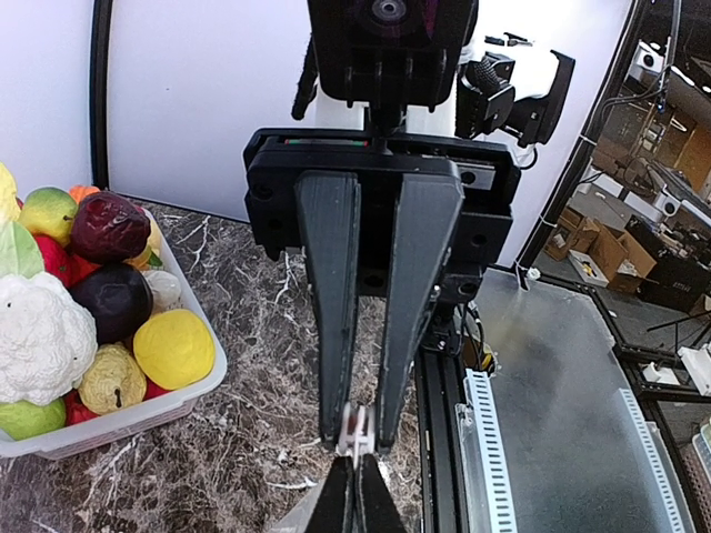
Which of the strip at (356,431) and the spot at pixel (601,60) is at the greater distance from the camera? the spot at pixel (601,60)
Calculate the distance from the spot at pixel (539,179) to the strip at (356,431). 78 cm
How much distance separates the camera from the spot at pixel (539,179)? 72 cm
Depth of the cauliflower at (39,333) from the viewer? 22 cm
